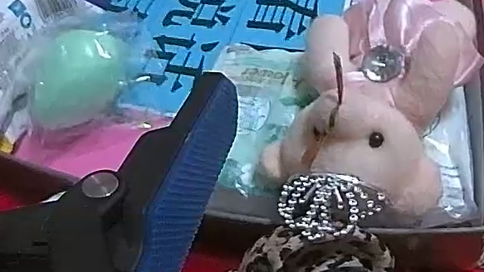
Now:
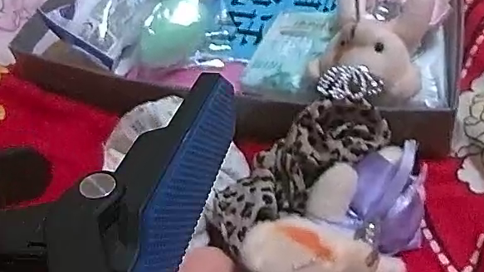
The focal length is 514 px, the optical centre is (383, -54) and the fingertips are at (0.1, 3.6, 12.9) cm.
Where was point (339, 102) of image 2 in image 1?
[315, 240]
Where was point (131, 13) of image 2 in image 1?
[24, 49]
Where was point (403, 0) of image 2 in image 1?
[409, 48]
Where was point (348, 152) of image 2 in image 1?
out of view
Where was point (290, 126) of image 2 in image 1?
[242, 260]
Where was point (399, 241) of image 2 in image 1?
out of view
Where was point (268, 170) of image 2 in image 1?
out of view
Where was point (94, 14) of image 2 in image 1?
out of view
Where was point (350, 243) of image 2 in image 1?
out of view
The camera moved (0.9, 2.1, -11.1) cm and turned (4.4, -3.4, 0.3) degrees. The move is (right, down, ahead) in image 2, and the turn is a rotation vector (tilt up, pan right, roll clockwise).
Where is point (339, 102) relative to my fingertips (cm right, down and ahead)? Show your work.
Match in image 1: (315, 240)
Lens distortion: too large to triangulate
Estimated depth ≈ 23.8 cm
Right of the camera ≈ -2.1 cm
Down from the camera ≈ 7.5 cm
From the fingertips = (right, down, depth) - fingertips = (-2.1, 7.5, 23.8) - (0.1, 3.6, 12.9) = (-2.2, 3.9, 10.9) cm
Between the fingers? no
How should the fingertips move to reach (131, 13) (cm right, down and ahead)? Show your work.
Match in image 1: (24, 49)
Lens distortion: too large to triangulate
Estimated depth ≈ 31.3 cm
Right of the camera ≈ -16.8 cm
Down from the camera ≈ 4.5 cm
From the fingertips = (right, down, depth) - fingertips = (-16.8, 4.5, 31.3) - (0.1, 3.6, 12.9) = (-16.9, 0.9, 18.4) cm
Between the fingers? no
